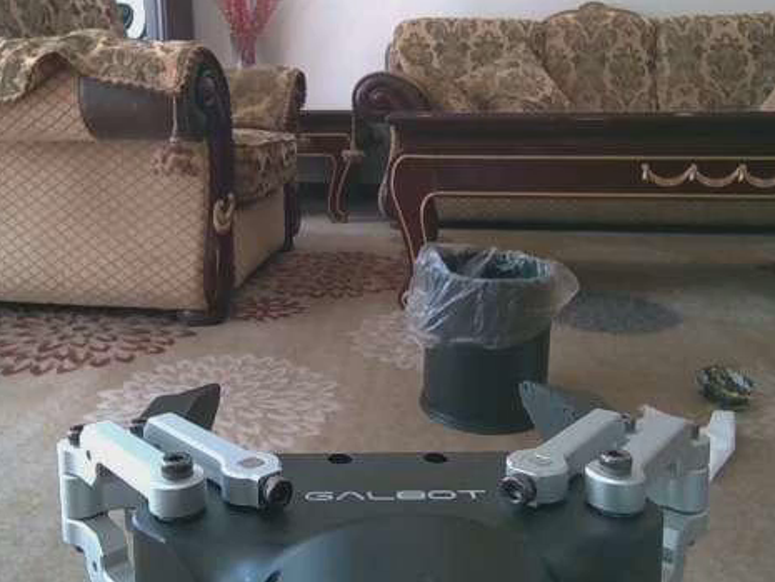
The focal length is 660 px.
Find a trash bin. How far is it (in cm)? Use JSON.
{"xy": [482, 304], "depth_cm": 105.0}
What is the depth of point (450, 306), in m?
1.07
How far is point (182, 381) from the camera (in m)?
1.30
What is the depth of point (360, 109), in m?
2.79
